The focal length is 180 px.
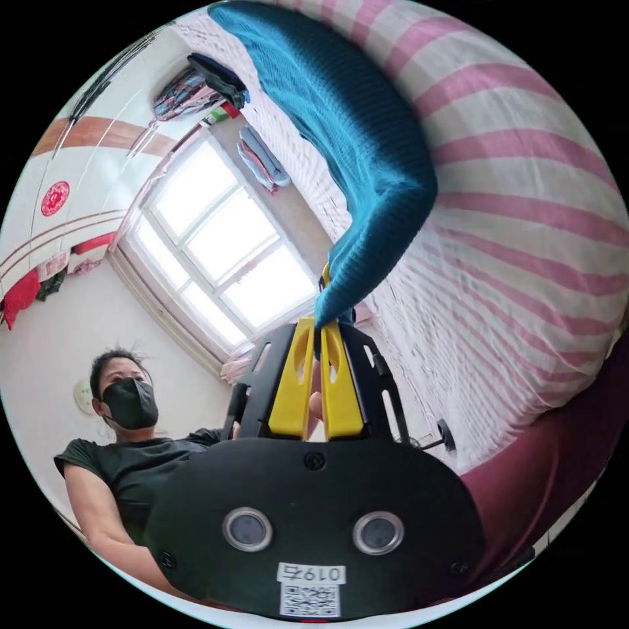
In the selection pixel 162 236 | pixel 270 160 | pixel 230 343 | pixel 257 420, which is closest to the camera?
pixel 257 420

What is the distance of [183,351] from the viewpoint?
7.142 feet

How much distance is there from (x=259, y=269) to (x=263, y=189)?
3.003 ft

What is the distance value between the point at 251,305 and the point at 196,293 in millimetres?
747

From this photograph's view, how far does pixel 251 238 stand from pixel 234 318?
102.8 centimetres

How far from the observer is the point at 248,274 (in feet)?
6.886

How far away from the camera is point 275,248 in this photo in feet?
6.455

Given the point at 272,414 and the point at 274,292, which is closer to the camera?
the point at 272,414

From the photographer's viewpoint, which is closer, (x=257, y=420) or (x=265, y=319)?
(x=257, y=420)

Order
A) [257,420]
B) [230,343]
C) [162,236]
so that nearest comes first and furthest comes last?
1. [257,420]
2. [162,236]
3. [230,343]

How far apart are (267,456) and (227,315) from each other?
242.4 centimetres

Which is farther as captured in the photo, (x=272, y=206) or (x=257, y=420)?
(x=272, y=206)

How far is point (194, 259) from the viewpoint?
1915mm

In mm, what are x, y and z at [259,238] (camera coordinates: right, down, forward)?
(-678, -928, 1918)

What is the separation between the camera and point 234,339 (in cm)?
240.4

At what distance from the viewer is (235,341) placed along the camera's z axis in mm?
2419

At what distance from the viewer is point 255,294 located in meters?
2.248

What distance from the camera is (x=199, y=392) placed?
2346 millimetres

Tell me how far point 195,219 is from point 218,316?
125.3cm

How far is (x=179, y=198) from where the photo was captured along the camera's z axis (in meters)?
1.532

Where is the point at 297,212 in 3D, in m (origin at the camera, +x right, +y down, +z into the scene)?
(-0.218, -1.137, 1.745)

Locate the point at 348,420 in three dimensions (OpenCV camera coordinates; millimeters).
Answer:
(12, 38, 63)

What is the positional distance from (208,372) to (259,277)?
1716mm
